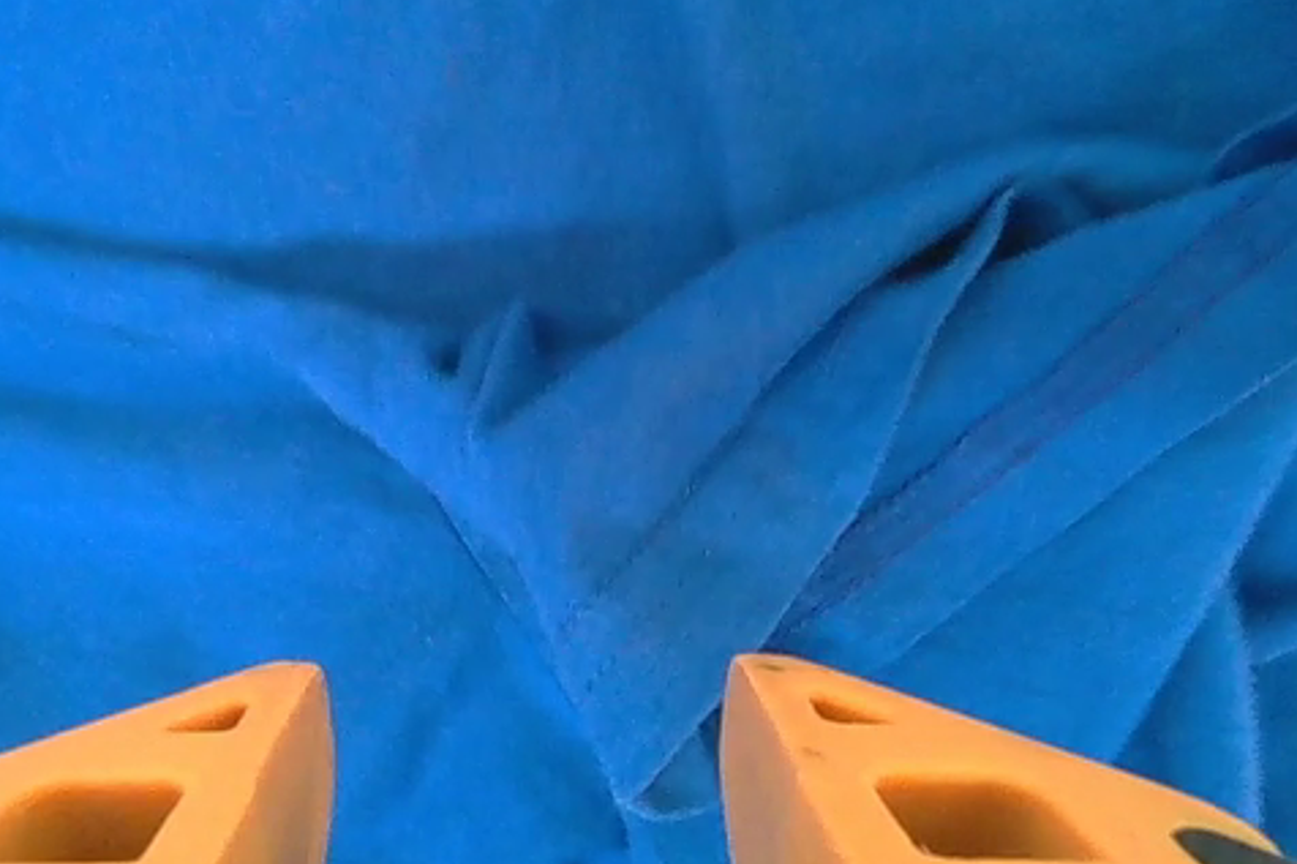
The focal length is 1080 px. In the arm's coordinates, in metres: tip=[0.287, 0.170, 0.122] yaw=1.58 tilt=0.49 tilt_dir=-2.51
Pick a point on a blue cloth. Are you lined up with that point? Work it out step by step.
Blue cloth: pixel (502, 197)
Where the gripper would land: (657, 534)
Error right in the picture ≈ -0.033 m
Error up in the picture ≈ 0.050 m
Picture right, in the arm's axes = (cos(yaw), sin(yaw)) = (cos(1.58), sin(1.58)) = (-0.009, 1.000)
Picture up, in the arm's axes = (-sin(yaw), cos(yaw)) = (-1.000, -0.009)
Move = error right × picture right + error up × picture up = -0.033 × (-0.009, 1.000) + 0.050 × (-1.000, -0.009) = (-0.050, -0.033) m
Target = tip + move = (0.287, 0.170) + (-0.050, -0.033) = (0.237, 0.137) m
Distance to move = √((-0.050)² + (-0.033)²) = 0.060 m
Lined up (within 0.02 m)? 0.060 ≥ 0.02, so no
